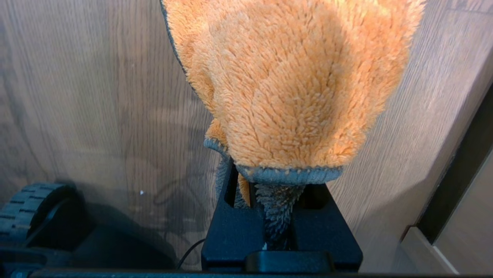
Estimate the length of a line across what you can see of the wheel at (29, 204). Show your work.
True span ~ 6.4 cm
Opposite edges: (19, 191), (43, 221)
Apparent span = sqrt((43 - 19)**2 + (221 - 191)**2) = 38 px
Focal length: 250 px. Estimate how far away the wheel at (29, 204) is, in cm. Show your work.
Distance from the camera = focal length * true span / apparent span = 250 * 6.4 / 38 = 42.1 cm
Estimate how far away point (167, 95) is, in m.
0.42
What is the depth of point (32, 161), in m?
0.46
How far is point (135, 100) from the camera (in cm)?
41.9
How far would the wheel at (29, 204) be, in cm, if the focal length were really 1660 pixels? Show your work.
Distance from the camera = focal length * true span / apparent span = 1660 * 6.4 / 38 = 279.6 cm
